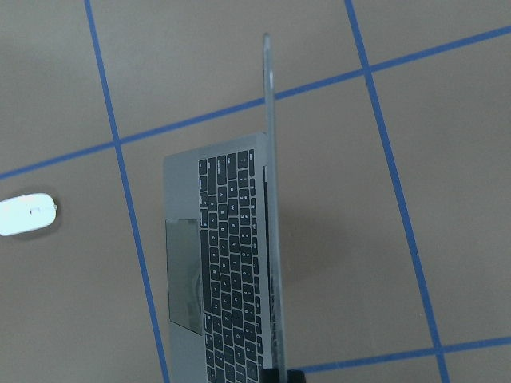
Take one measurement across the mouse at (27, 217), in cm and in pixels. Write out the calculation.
True size: about 5.4 cm
Endpoints: (23, 196), (30, 231)
Size in pixels = sqrt((30 - 23)^2 + (231 - 196)^2) = 36 px
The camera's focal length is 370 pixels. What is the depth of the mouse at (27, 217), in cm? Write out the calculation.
Distance = focal length * true size / size in pixels = 370 * 5.4 / 36 = 55.5 cm
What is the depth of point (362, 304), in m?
0.496
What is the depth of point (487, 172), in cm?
45.7
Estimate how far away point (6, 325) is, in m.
0.599
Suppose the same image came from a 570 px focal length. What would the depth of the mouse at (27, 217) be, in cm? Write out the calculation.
Distance = focal length * true size / size in pixels = 570 * 5.4 / 36 = 85.5 cm
